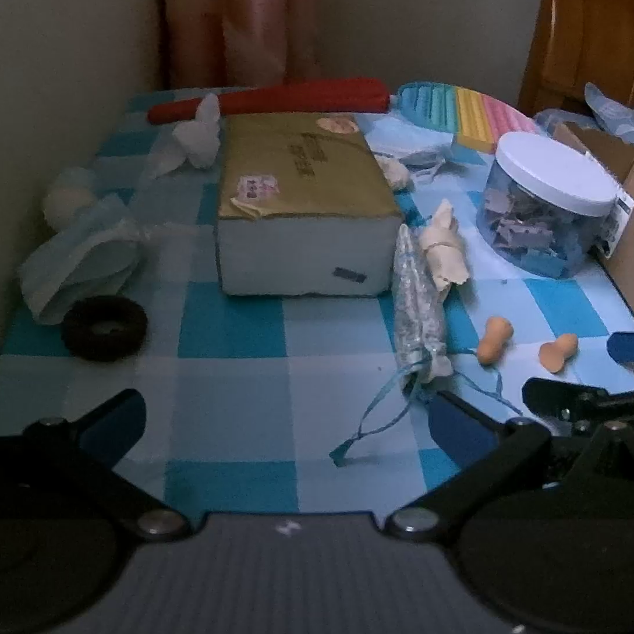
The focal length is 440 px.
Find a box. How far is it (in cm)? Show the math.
Position in the image: (310, 216)
Endpoints: (218, 203), (396, 204)
Apparent span = √((396 − 218)² + (204 − 203)²) = 178 px
Actual span ≈ 8.9 cm
Distance from the camera = focal length × actual span / apparent span = 440 × 8.9 / 178 = 22.0 cm
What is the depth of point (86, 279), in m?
0.220
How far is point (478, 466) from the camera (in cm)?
7.3
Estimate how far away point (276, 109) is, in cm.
43.5
